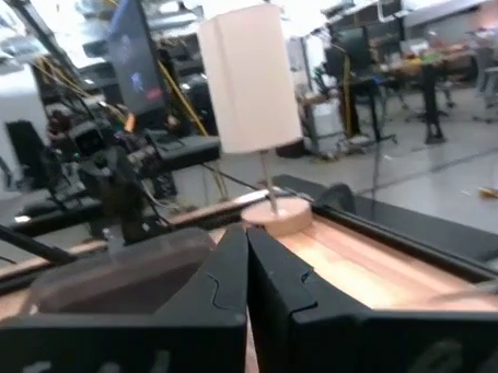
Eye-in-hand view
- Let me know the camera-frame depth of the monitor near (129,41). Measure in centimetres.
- 119.0cm
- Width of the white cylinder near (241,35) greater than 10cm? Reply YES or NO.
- YES
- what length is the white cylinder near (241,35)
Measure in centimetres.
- 23.5cm
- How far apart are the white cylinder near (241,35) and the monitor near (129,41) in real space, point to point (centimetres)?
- 72.0cm
